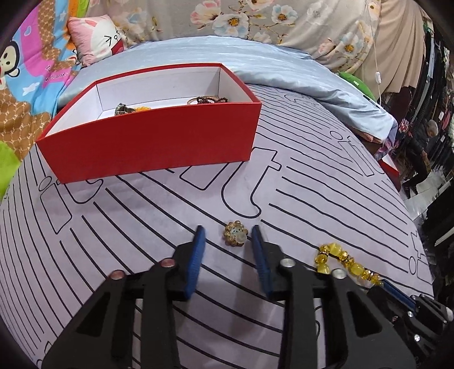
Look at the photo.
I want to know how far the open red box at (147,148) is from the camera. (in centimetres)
13.8 centimetres.
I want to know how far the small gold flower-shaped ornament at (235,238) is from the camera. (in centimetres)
12.2 centimetres.
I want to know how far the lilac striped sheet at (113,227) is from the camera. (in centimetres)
11.9 centimetres.
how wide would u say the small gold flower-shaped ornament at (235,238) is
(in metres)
0.018 metres.
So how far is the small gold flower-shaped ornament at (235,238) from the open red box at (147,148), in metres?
0.104 metres.
